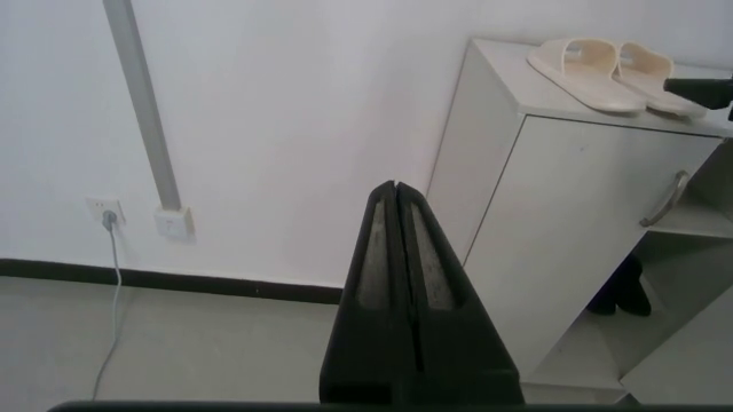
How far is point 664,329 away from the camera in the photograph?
629 millimetres

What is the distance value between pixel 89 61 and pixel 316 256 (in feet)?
1.689

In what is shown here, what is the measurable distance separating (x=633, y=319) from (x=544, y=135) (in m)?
0.548

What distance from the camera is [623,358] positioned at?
0.716 m

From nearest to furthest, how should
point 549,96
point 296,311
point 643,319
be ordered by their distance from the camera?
point 549,96
point 643,319
point 296,311

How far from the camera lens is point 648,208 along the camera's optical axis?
443mm

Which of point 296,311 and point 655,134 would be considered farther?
point 296,311

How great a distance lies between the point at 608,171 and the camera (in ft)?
1.329

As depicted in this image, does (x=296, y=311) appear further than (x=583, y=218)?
Yes

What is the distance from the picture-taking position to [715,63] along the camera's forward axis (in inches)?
23.20

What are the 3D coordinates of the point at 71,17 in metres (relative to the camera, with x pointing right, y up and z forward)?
(-0.417, 0.276, 0.521)

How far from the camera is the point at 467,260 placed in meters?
0.483

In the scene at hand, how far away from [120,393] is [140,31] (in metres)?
0.642

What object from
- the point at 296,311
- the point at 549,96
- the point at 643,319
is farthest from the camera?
the point at 296,311

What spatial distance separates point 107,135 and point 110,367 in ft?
1.502

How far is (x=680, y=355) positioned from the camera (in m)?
0.608

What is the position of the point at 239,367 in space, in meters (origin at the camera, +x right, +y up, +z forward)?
(-0.258, -0.323, 0.761)

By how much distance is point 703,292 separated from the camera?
22.51 inches

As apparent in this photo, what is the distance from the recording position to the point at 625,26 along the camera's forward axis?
0.552 m

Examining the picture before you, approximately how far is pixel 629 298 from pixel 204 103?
2.634 feet

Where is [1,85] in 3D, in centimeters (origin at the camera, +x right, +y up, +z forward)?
(-56.8, 19.8, 57.5)

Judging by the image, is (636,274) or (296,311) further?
(296,311)

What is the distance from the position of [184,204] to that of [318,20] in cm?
42.5
